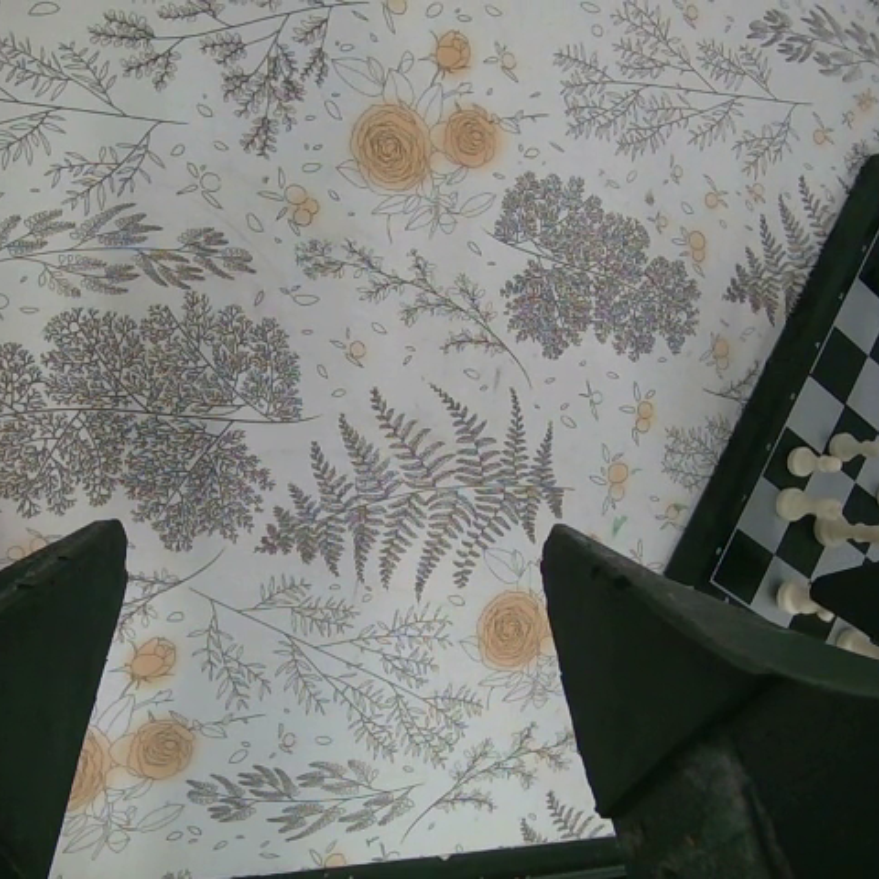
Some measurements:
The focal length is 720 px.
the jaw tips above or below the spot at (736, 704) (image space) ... above
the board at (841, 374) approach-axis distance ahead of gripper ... 20.6 centimeters
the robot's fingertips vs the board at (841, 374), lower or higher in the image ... lower
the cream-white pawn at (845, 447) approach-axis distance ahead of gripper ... 17.4 centimeters
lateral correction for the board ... right 28.2 centimeters
